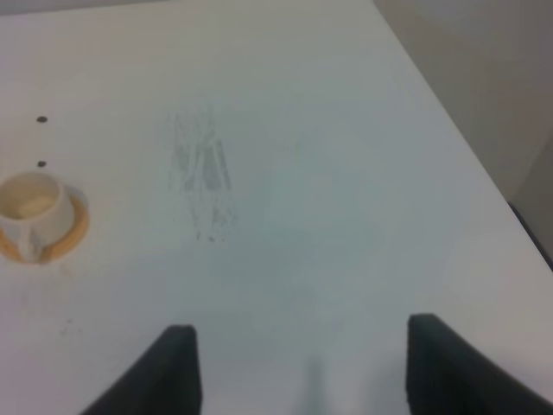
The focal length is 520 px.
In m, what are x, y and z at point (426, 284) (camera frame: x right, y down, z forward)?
(0.116, 0.056, 0.400)

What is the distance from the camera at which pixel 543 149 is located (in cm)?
94.4

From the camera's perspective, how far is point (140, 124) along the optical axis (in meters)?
0.511

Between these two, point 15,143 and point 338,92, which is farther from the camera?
point 338,92

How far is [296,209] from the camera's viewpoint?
446 millimetres

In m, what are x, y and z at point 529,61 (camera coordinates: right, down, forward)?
(0.389, -0.228, 0.803)

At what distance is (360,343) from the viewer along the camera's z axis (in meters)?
0.366

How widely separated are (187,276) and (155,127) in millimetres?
179

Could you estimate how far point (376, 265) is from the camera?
1.345 feet

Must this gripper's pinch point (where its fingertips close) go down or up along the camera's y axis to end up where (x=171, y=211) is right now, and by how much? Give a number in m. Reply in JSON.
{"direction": "up", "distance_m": 0.030}

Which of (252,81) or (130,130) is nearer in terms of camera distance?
(130,130)

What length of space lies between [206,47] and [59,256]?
309mm

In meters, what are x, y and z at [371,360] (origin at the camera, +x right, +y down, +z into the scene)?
(0.067, 0.102, 0.359)

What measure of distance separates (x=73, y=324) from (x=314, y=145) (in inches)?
10.38

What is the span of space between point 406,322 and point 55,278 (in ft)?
0.855

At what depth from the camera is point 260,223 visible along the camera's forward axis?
435 millimetres

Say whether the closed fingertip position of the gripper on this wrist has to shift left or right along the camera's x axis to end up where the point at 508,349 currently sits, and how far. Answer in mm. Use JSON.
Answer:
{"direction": "right", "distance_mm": 44}

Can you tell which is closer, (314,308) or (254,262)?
(314,308)

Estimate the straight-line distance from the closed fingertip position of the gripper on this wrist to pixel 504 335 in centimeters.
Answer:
4.5

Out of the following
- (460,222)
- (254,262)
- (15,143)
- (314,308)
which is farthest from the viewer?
(15,143)

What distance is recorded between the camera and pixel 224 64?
1.899ft

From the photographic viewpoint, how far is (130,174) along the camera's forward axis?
467mm

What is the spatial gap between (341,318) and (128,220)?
0.628ft

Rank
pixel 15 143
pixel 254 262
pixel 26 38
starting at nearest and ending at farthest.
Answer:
pixel 254 262 → pixel 15 143 → pixel 26 38

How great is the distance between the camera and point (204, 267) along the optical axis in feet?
1.324

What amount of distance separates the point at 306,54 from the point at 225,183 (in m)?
0.218

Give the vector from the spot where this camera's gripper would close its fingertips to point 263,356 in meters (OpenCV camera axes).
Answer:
(-0.012, 0.069, 0.237)
